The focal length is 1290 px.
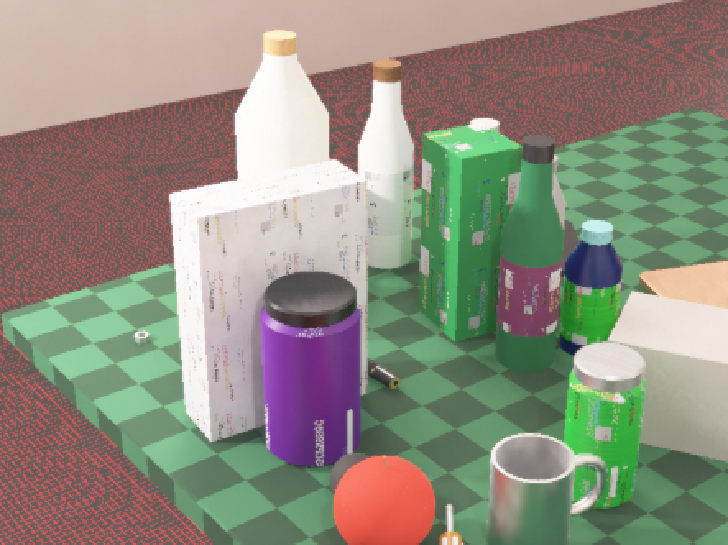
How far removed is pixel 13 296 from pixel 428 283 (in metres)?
1.718

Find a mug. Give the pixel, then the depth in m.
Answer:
(536, 508), 0.975 m

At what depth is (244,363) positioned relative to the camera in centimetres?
114.0

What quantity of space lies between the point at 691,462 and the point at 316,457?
329 millimetres

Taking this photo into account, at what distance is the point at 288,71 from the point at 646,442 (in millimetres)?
471

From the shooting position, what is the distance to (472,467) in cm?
112.1

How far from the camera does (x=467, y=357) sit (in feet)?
4.223

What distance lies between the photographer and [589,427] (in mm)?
1029

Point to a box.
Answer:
[464, 225]

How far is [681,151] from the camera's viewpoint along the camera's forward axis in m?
1.783

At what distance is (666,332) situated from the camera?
113.0 cm

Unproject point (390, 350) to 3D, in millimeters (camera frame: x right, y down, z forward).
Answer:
(27, 78, 1299)

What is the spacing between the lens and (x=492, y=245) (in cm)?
128.2

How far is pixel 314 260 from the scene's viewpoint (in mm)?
1133

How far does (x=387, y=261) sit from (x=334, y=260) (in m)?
0.318

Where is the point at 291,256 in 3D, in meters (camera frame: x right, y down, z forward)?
(-0.062, -0.013, 1.120)
